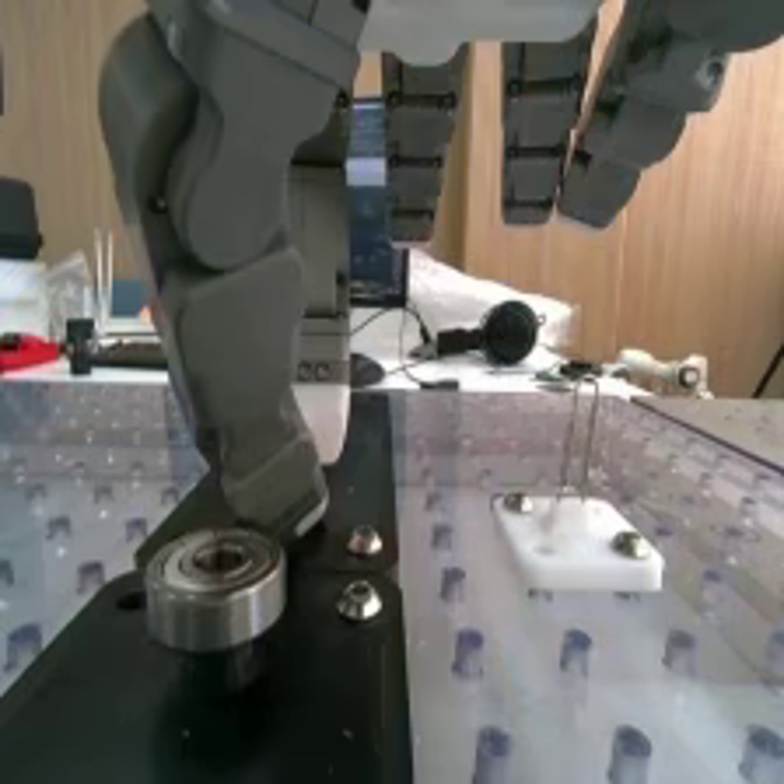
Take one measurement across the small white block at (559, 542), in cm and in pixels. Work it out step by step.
Actual size ≈ 3.9 cm
Opposite edges: (505, 542), (649, 542)
Size in pixels = 649 − 505 = 144 px
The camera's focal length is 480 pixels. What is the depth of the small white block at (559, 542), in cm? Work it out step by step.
Depth = focal length × actual size / size in pixels = 480 × 3.9 / 144 = 13.0 cm
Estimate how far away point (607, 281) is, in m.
2.557
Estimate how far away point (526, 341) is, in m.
0.930
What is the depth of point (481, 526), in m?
0.163
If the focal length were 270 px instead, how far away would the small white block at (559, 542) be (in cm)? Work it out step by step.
Depth = focal length × actual size / size in pixels = 270 × 3.9 / 144 = 7.3 cm
